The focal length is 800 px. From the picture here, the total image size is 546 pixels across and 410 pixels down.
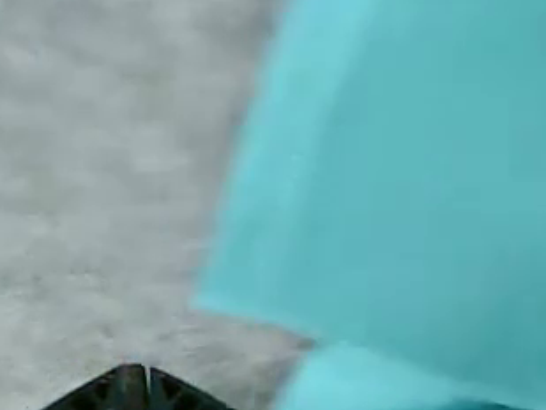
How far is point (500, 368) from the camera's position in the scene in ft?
0.539

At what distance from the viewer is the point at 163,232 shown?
15.8 cm

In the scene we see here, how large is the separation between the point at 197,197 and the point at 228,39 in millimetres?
30

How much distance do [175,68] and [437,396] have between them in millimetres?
83

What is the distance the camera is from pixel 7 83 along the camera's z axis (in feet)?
0.479

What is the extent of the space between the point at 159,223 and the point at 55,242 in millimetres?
21

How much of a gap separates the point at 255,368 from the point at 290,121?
52 mm

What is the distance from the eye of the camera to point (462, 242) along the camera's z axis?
164 millimetres

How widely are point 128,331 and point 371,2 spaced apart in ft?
0.260

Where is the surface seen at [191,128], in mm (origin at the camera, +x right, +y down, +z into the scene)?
(-15, -15, 152)

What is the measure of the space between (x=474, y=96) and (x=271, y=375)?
68mm

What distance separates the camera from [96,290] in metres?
0.160

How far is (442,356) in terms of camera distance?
0.164 m

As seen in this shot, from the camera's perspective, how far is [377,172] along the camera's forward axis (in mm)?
161

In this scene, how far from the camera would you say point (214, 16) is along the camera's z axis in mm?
147

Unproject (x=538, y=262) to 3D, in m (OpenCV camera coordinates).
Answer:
(0.050, 0.011, 0.162)

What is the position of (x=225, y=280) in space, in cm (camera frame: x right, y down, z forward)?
(-1.0, 1.5, 16.3)

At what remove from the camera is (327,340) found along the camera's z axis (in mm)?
166
